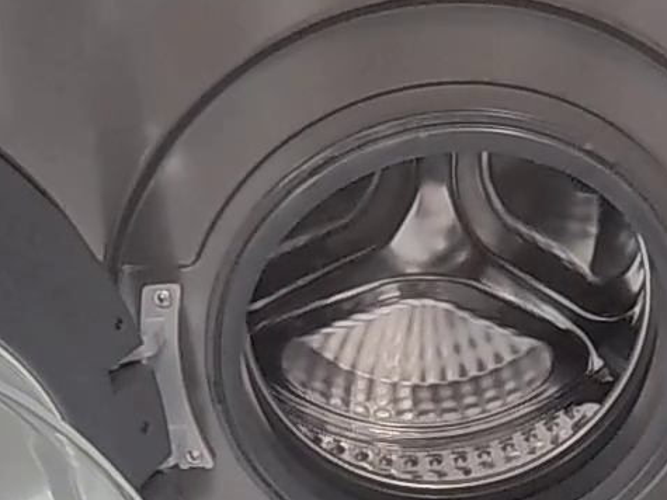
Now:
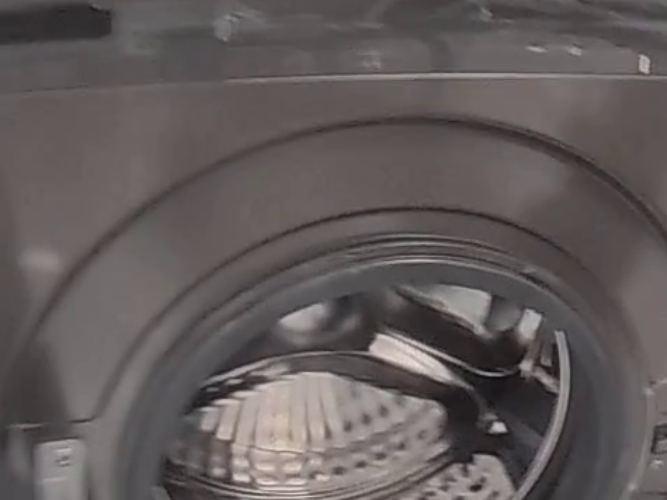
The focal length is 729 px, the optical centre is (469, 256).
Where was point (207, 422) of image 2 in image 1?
[322, 343]
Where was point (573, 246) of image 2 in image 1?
[638, 131]
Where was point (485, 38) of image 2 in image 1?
out of view
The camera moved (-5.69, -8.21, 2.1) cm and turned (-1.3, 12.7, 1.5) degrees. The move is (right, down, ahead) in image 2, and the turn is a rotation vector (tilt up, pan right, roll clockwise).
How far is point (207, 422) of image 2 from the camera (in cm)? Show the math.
In image 1: (322, 343)
Lens distortion: too large to triangulate
Depth by eye: about 68.3 cm
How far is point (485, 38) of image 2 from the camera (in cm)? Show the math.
In image 1: out of view, so can't triangulate
Depth by eye: about 34.1 cm
